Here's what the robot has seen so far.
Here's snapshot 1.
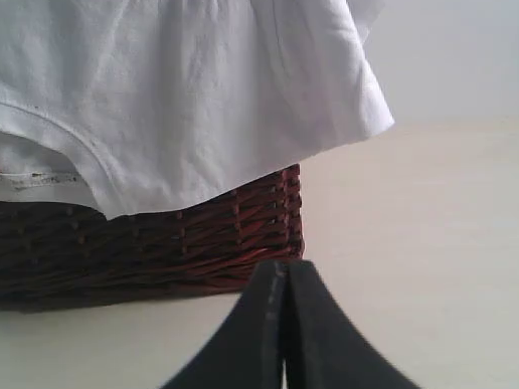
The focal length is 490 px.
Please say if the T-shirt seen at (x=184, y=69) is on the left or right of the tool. left
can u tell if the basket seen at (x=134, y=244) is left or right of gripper left
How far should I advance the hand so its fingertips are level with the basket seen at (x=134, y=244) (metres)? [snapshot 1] 0.254 meters
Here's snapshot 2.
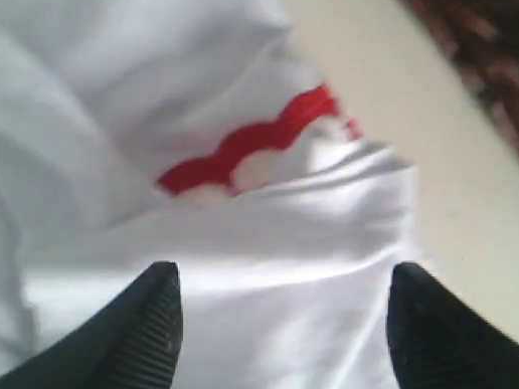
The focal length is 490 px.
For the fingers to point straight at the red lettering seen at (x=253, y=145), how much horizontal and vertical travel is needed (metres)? 0.013 meters left / 0.005 meters up
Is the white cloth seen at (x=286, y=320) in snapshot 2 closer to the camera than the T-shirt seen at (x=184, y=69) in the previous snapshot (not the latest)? yes
